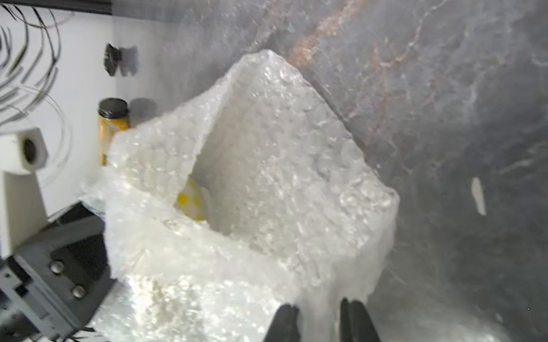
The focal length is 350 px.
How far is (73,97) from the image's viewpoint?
31.43 inches

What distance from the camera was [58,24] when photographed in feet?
2.585

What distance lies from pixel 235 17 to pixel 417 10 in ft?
0.467

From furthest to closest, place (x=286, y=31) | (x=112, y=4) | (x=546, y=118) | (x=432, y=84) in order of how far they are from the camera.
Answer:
1. (x=112, y=4)
2. (x=286, y=31)
3. (x=432, y=84)
4. (x=546, y=118)

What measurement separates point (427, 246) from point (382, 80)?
5.0 cm

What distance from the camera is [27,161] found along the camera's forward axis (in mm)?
279

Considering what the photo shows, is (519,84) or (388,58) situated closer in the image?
(519,84)

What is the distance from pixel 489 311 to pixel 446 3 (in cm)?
7.6

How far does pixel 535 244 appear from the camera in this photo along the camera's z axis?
76 mm

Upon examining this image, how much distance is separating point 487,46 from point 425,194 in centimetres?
4.3

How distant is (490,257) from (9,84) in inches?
35.28

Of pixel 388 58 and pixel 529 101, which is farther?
pixel 388 58

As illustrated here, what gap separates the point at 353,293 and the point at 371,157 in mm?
41

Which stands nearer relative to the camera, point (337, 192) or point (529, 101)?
point (529, 101)

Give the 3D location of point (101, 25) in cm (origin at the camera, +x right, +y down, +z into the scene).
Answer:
(-38.3, -31.1, 81.9)

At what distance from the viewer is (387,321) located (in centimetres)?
12.3

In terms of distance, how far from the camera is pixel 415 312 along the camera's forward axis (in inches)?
4.37

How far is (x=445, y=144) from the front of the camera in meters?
0.094

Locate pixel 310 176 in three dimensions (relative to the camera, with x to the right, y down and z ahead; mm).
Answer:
(16, 1, 150)

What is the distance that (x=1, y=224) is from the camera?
260 mm

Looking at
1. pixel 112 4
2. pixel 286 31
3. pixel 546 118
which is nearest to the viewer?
pixel 546 118

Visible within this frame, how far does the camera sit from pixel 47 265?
0.252m

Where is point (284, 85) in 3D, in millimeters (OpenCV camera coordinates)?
(5, -38, 161)
